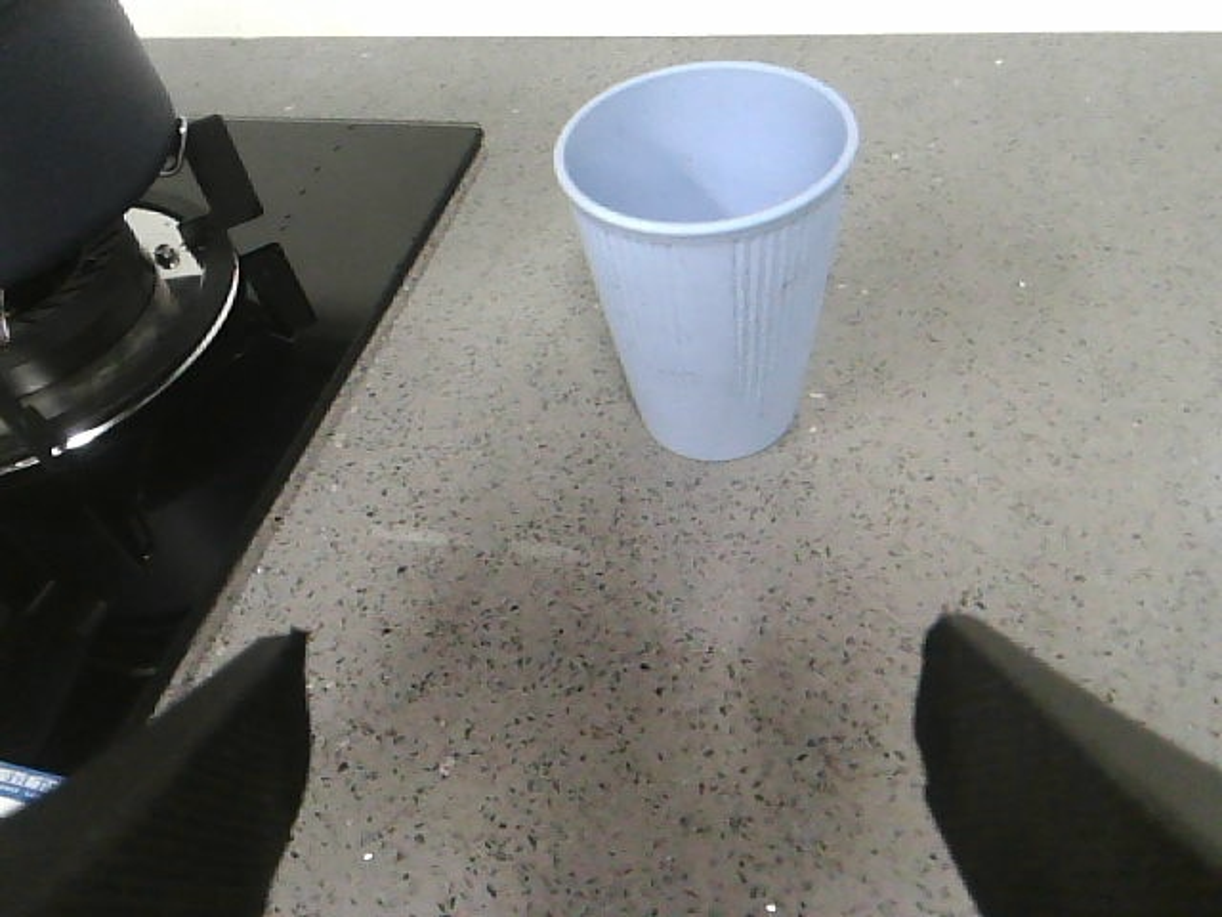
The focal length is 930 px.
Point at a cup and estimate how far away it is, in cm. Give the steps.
Pixel: (701, 172)
Opposite edges: (678, 66), (795, 412)
Apparent span = √((795 - 678)² + (412 - 66)²) = 365 px
True span ≈ 11.5 cm
Depth = focal length × true span / apparent span = 930 × 11.5 / 365 = 29.3 cm
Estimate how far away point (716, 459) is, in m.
0.318
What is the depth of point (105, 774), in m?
0.082
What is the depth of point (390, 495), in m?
0.327
